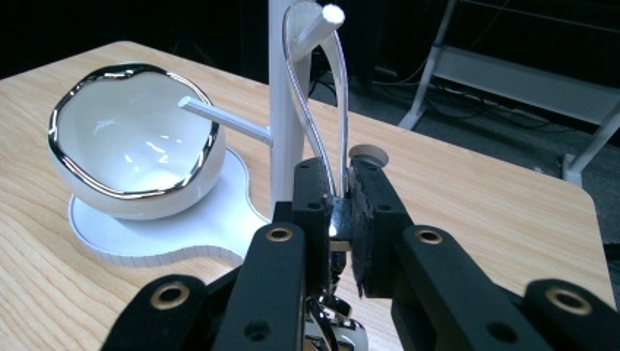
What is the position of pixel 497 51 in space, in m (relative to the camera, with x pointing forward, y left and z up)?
(1.417, -0.846, 0.554)

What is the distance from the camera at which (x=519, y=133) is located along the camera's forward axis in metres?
1.669

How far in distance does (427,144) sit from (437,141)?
0.018 m

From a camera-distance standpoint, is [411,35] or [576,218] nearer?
[576,218]

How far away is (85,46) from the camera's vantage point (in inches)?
46.10

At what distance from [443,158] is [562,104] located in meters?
1.341

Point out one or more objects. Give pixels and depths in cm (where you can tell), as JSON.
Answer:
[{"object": "bowl", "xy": [135, 138], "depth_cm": 30.3}, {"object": "peg", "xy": [322, 24]}, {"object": "thin metal handle", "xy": [332, 146]}]

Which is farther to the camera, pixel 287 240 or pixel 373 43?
pixel 373 43

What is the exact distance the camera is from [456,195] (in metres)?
0.355

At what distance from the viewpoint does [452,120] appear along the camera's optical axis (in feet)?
5.661

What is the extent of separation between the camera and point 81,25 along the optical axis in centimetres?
113.1

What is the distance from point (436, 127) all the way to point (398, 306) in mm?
1730

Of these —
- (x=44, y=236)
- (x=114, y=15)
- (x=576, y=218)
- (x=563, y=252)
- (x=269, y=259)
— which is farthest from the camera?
(x=114, y=15)

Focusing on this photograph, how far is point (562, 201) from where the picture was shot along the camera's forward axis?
359mm

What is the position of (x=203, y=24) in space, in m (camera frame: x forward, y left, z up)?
(1.528, 0.510, 0.730)

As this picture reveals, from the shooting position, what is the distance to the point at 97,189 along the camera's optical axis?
0.751 feet

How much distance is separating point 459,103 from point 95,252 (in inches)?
78.53

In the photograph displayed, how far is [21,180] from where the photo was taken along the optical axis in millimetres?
334
